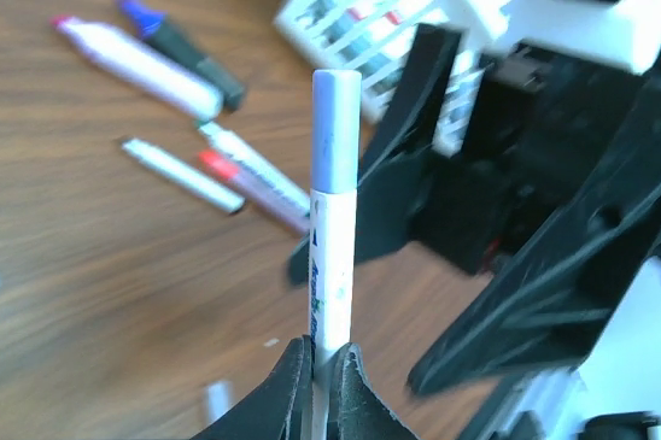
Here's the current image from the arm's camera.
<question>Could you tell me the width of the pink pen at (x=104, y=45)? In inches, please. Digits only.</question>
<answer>1.0</answer>
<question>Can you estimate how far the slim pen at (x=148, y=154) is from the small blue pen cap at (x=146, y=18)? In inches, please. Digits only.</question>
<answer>3.8</answer>
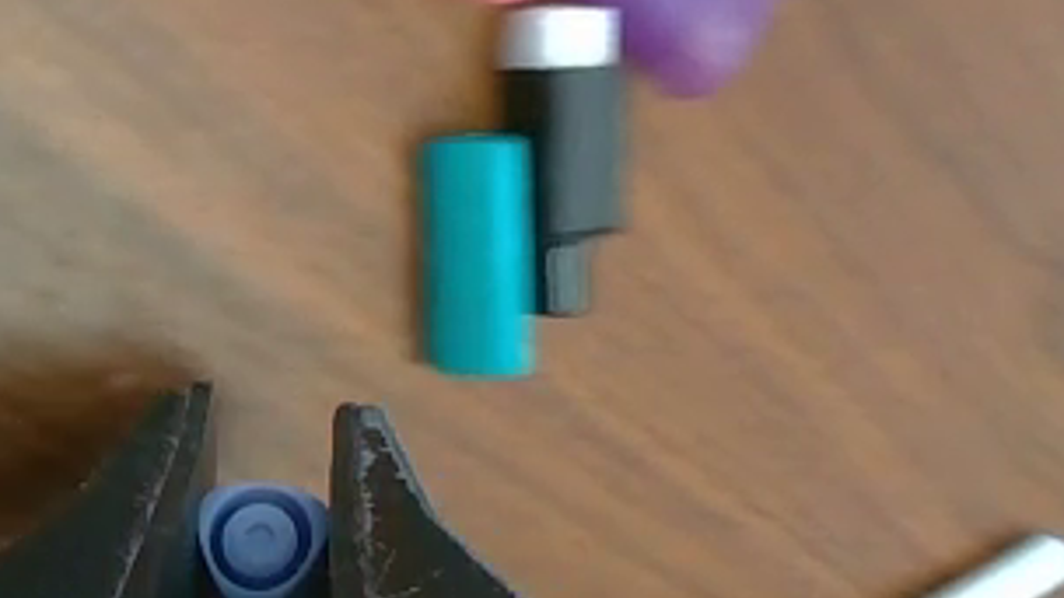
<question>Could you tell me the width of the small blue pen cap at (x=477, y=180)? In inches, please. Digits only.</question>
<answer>0.5</answer>
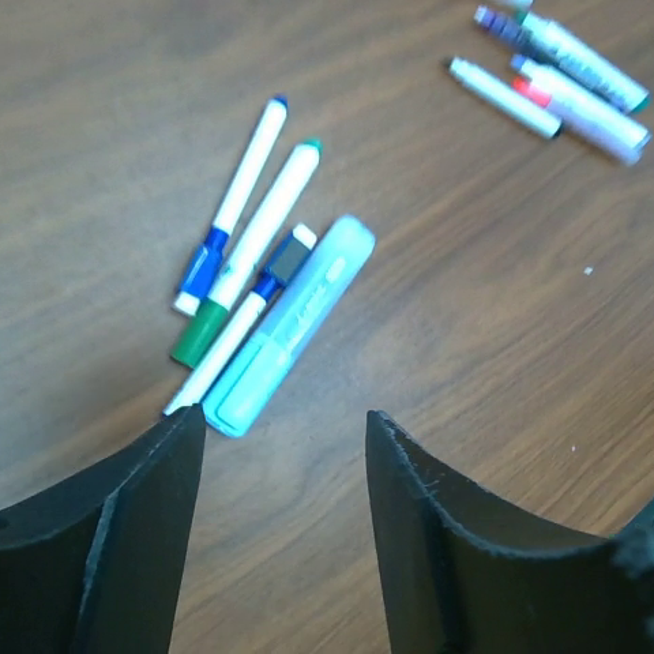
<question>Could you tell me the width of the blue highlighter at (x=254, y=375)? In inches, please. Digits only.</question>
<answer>0.9</answer>
